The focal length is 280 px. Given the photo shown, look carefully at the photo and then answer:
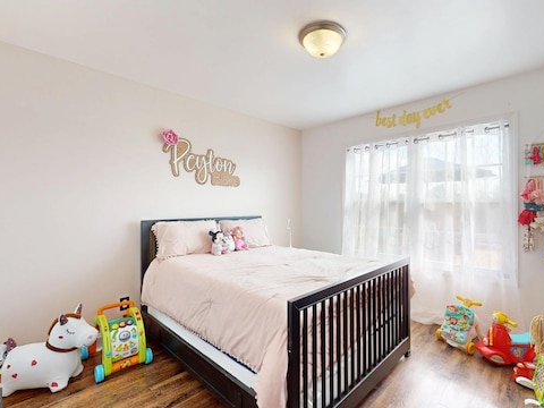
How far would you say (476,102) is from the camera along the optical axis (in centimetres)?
246

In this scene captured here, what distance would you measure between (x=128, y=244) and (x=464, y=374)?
3.00 metres

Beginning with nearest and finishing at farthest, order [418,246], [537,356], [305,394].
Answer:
1. [305,394]
2. [537,356]
3. [418,246]

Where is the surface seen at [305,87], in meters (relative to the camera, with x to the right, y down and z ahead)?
(0.35, -1.15, 2.73)

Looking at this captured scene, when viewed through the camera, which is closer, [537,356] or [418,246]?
[537,356]

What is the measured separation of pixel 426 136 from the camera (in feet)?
9.18

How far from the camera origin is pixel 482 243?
2405 mm

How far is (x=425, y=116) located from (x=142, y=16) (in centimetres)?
265

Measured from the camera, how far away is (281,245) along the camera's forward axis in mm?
4013

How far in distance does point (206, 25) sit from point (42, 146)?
162cm

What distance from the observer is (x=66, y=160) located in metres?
2.50

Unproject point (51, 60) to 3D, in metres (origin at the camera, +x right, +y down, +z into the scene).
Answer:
(-1.72, -1.14, 2.43)

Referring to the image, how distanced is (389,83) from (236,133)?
187 centimetres

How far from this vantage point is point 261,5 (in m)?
1.64

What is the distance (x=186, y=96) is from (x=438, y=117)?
268cm

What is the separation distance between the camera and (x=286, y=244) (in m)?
4.08

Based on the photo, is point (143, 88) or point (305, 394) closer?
point (305, 394)

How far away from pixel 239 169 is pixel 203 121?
0.70 metres

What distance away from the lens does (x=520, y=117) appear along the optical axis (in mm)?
2196

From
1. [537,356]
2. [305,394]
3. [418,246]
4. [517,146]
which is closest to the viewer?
[305,394]

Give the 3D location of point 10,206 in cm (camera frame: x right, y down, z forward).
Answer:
(-190, 2, 230)

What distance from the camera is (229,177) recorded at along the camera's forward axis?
349 cm
